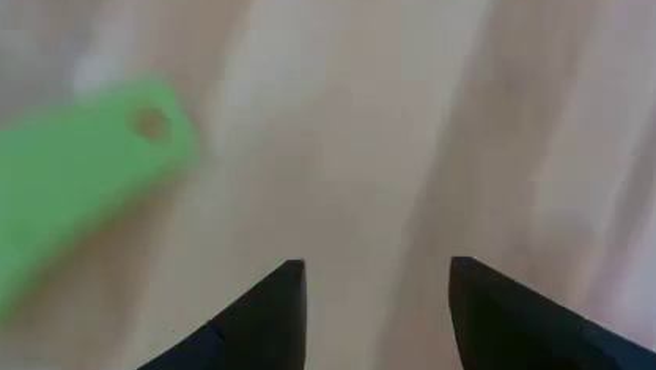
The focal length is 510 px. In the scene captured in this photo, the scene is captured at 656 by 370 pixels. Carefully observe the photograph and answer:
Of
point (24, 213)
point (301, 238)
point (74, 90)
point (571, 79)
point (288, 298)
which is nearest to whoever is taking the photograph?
point (288, 298)

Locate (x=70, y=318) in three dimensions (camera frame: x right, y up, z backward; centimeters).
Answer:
(-9.2, -4.8, -18.0)

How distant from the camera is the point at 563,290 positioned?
8.93 inches

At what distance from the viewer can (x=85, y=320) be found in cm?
18.1

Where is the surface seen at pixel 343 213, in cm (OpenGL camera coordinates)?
(0.6, -1.1, -20.1)

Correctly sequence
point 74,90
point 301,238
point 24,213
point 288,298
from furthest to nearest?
point 301,238 → point 74,90 → point 24,213 → point 288,298

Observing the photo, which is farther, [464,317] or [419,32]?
[419,32]

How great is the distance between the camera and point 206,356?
64 millimetres

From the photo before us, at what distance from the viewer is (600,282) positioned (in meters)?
0.231

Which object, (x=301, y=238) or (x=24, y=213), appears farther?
(x=301, y=238)

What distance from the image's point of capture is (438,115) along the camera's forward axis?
0.680 ft

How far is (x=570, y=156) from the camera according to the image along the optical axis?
0.731ft

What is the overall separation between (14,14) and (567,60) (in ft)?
0.701

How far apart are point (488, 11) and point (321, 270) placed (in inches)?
4.93

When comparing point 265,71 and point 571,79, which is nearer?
point 265,71

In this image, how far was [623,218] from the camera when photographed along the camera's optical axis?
0.759 feet

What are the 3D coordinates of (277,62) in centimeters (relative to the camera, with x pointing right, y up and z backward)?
(-1.9, 4.6, -19.1)

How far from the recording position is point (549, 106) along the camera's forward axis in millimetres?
219

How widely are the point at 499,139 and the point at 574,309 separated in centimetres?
8.7

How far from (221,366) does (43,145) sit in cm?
11.1

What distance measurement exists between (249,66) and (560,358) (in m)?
0.153

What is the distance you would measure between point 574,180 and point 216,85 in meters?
0.158

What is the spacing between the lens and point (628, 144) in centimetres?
22.9
